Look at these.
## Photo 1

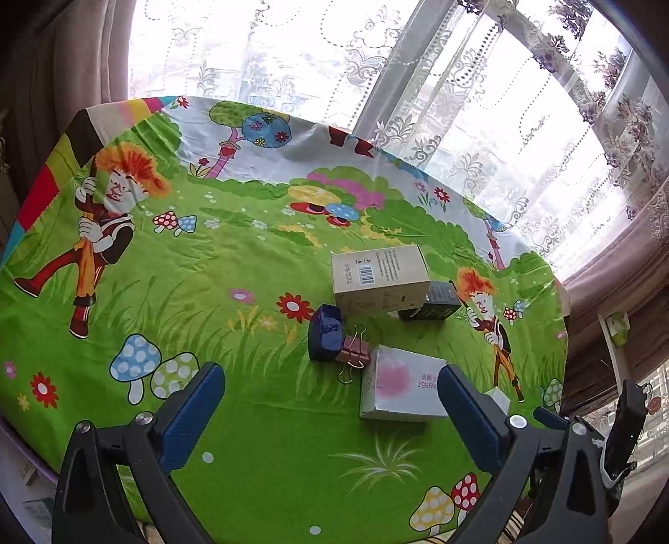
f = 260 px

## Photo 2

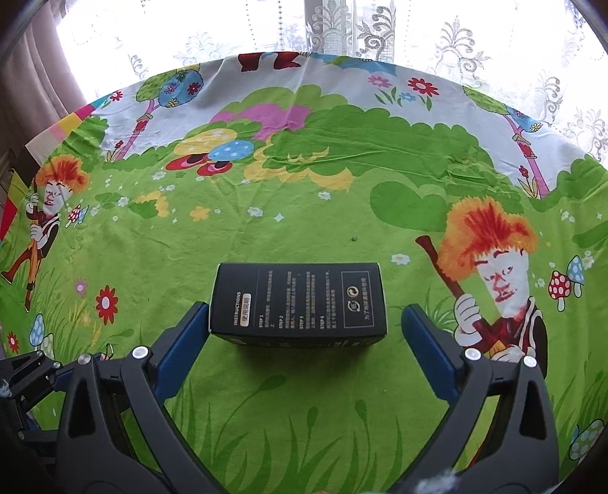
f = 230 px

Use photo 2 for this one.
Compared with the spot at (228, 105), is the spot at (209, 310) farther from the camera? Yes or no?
no
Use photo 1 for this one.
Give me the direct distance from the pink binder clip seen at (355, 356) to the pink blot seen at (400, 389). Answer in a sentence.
The distance separating the pink binder clip seen at (355, 356) and the pink blot seen at (400, 389) is roughly 5.4 cm.
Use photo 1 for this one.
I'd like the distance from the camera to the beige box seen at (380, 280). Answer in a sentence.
Judging by eye, the beige box seen at (380, 280) is 24.5 cm from the camera.
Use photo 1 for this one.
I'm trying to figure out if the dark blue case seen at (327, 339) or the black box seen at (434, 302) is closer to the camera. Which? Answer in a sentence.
Measured from the camera, the closer of the dark blue case seen at (327, 339) and the black box seen at (434, 302) is the dark blue case.
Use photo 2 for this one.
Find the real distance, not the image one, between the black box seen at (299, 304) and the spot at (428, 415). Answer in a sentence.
From the black box seen at (299, 304) to the spot at (428, 415) it is 10.9 cm.
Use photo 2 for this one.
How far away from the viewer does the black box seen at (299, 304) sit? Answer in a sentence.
Measured from the camera, the black box seen at (299, 304) is 10.2 cm away.
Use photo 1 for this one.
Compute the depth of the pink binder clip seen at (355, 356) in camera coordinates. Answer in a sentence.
The distance between the lens and the pink binder clip seen at (355, 356) is 24.3 cm.
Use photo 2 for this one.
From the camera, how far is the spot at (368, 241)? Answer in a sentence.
The distance between the camera and the spot at (368, 241) comes out to 16.4 cm.
